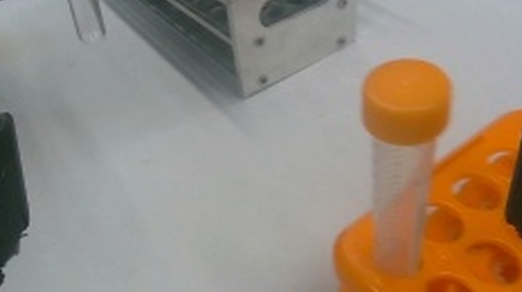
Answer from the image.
### Jaw opening for the orange cap seen at column 408, row 84? Roughly is fine. Reply in plain English.
About 2cm, judging by the image.

